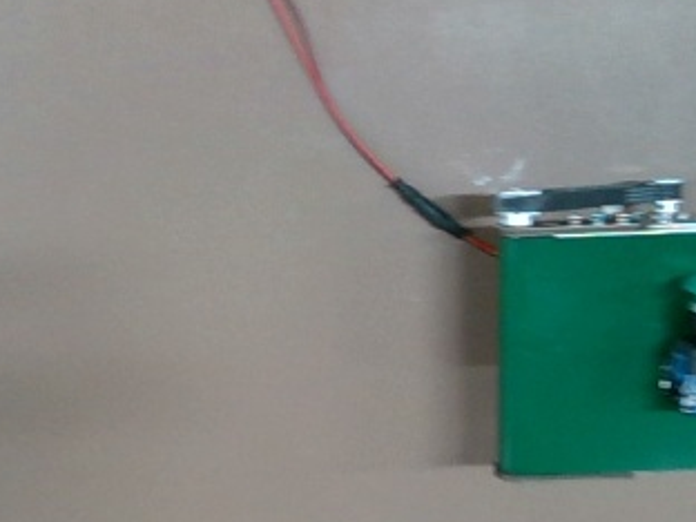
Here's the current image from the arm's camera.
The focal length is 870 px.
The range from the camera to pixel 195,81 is 557 millimeters.
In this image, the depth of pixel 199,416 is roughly 599 millimeters.
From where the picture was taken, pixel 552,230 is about 533 millimeters away.
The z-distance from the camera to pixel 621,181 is 603 millimeters.
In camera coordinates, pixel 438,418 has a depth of 619 millimeters.
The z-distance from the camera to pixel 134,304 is 579 millimeters.
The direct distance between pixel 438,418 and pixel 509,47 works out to 255 millimeters.
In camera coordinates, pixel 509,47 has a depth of 578 millimeters.
